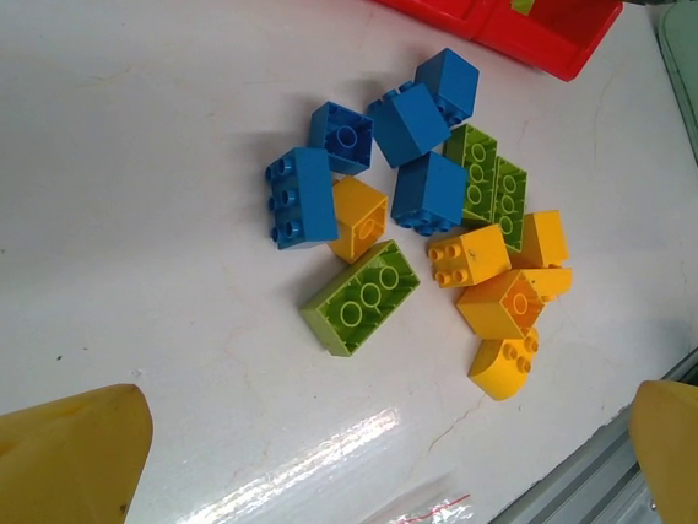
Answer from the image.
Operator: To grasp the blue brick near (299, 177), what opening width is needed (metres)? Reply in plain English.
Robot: For the blue brick near (299, 177), the width is 0.035 meters.
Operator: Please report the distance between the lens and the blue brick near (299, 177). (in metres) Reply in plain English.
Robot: The range from the camera to the blue brick near (299, 177) is 0.238 meters.
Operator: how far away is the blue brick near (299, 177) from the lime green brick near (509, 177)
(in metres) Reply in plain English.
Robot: The 3D distance between the lime green brick near (509, 177) and the blue brick near (299, 177) comes to 0.173 meters.
